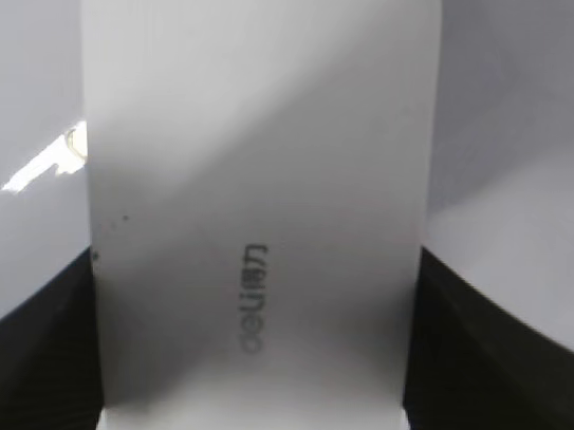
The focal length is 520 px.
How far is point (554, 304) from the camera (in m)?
0.172
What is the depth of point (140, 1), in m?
0.086
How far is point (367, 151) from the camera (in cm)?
9.1
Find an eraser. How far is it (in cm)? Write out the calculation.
Pixel: (260, 192)
Edge pixels: (89, 181), (427, 181)
Apparent size = 427 - 89 = 338 px
Actual size: about 6.1 cm
Distance from the camera = focal length * actual size / apparent size = 520 * 6.1 / 338 = 9.4 cm
